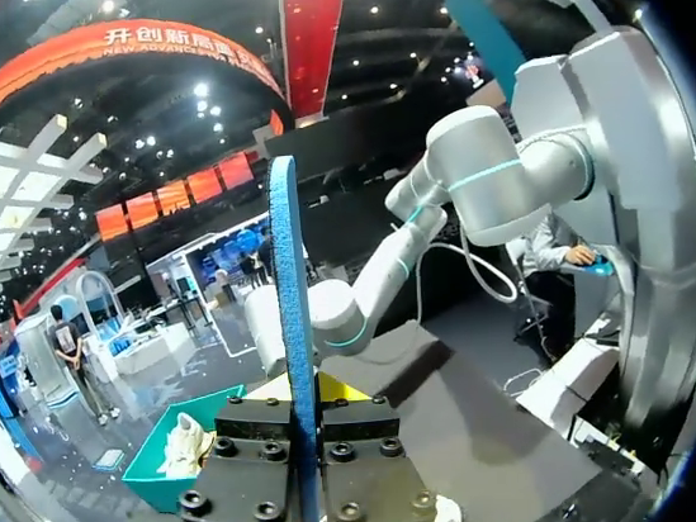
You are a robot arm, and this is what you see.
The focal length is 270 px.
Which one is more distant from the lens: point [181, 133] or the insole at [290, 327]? Point [181, 133].
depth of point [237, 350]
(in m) 3.866 m.
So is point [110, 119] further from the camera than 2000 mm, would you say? Yes.
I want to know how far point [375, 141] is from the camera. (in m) 2.315 m.
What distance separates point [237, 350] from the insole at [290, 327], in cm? 438.9 cm.
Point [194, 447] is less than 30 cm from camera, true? No.
